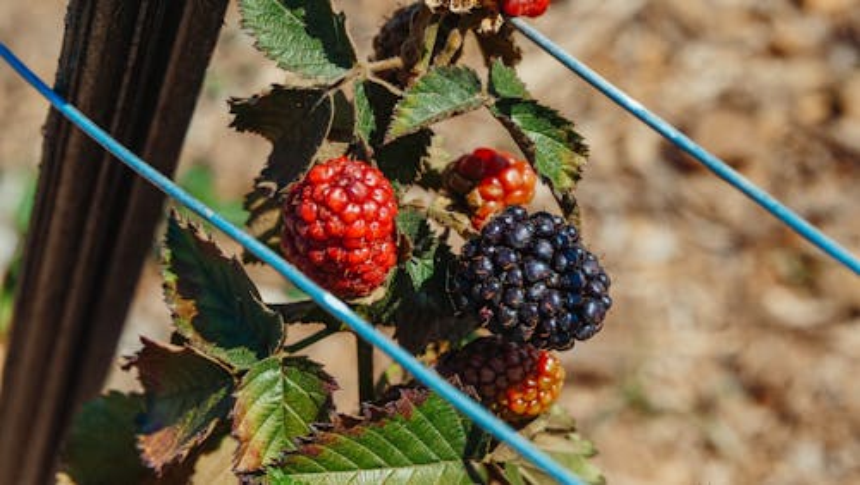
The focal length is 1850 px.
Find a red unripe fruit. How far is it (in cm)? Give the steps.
Location: (341, 226)
Edges: (332, 160), (351, 296)
Size in pixels = sqrt((351 - 332)^2 + (296 - 160)^2) = 137 px
Physical size ≈ 2.2 cm
Depth = focal length * physical size / size in pixels = 1850 * 2.2 / 137 = 29.7 cm
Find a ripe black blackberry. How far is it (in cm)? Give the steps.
Location: (532, 281)
Edges: (463, 246), (604, 315)
Size in pixels = sqrt((604 - 463)^2 + (315 - 246)^2) = 157 px
Physical size ≈ 2.5 cm
Depth = focal length * physical size / size in pixels = 1850 * 2.5 / 157 = 29.5 cm
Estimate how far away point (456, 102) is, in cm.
29.3
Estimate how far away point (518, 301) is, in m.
0.293
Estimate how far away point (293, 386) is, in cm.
29.6
